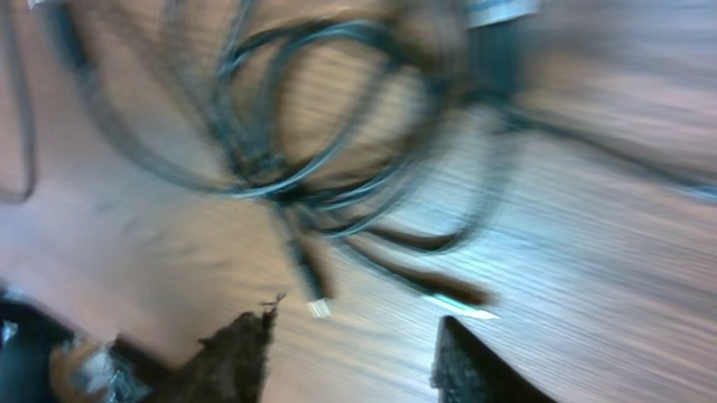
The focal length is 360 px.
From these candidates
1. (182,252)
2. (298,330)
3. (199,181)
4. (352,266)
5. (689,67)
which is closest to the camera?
(689,67)

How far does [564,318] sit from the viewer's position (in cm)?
15.5

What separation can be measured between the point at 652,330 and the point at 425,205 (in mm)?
100

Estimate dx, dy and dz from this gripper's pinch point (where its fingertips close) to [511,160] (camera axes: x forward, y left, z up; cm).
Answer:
(4.0, -5.8, 4.9)

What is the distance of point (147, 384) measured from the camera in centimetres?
37.3

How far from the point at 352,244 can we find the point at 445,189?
61 millimetres

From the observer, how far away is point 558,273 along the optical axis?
14.7 centimetres

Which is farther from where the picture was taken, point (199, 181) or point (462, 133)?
point (199, 181)

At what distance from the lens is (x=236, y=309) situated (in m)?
0.272

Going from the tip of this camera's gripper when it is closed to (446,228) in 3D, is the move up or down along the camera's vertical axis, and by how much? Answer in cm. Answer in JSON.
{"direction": "up", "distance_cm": 2.2}

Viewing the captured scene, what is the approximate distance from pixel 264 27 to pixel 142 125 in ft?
0.388

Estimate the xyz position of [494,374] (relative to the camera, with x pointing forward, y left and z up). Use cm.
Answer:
(6.3, -2.4, -3.0)

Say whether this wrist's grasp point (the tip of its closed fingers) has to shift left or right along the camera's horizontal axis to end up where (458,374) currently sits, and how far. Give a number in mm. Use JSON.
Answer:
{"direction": "right", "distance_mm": 23}

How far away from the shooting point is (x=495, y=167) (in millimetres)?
138

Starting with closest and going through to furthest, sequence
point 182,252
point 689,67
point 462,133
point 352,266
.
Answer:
point 689,67 → point 462,133 → point 352,266 → point 182,252

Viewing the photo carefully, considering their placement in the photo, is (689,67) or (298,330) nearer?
(689,67)

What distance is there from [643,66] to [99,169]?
1.059 ft

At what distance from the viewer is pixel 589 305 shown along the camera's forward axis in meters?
0.147

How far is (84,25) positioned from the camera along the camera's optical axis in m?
0.206

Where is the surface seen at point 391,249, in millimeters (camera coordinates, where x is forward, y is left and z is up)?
(179, -18, -24)

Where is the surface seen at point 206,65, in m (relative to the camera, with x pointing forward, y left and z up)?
(0.179, 0.074, 0.067)

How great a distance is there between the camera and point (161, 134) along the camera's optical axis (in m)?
0.218

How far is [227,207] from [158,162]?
0.058 meters

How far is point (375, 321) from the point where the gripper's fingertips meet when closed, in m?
0.121

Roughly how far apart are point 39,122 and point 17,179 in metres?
0.115

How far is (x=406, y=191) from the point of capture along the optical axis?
0.529 ft

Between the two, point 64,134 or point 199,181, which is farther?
point 64,134
